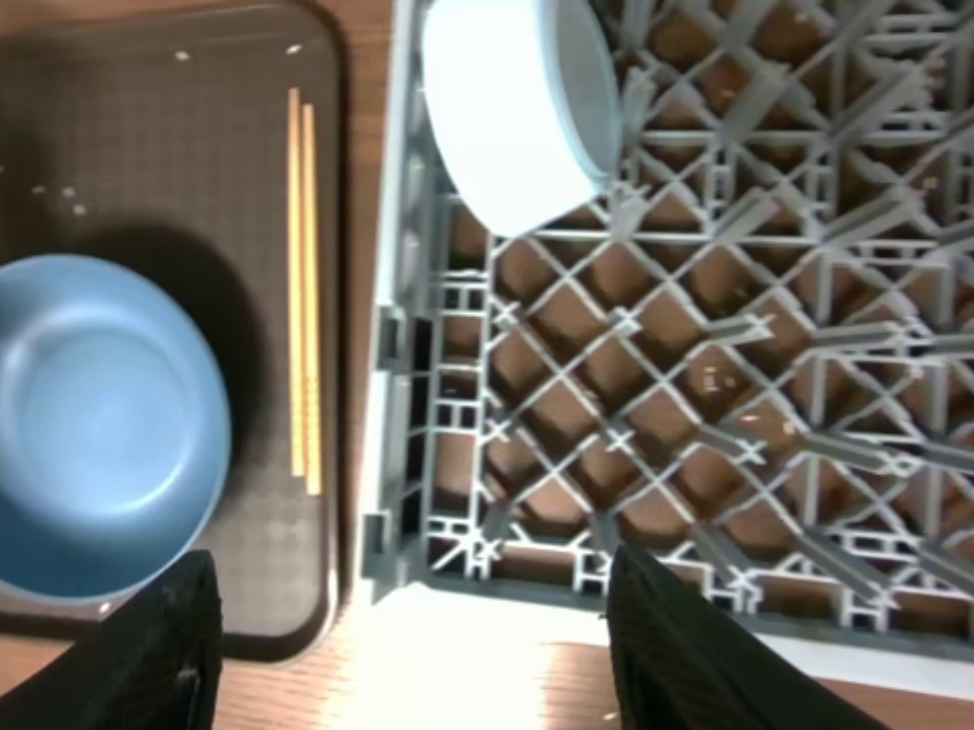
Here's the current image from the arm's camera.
the blue plate seen at (67,485) distance along gripper axis: 28.5 cm.
end effector lateral offset to the blue plate seen at (67,485): 23.3 cm left.
